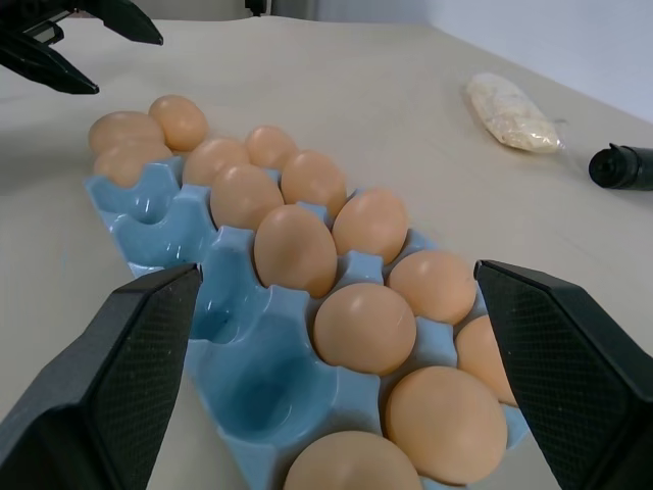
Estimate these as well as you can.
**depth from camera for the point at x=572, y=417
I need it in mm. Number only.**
67

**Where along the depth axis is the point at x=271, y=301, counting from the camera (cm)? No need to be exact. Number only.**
16

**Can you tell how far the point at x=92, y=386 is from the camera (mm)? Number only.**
56

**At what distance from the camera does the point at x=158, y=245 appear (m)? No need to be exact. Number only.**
0.20

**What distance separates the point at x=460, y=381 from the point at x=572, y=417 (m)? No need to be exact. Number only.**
0.08

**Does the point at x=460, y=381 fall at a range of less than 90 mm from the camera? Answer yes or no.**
no

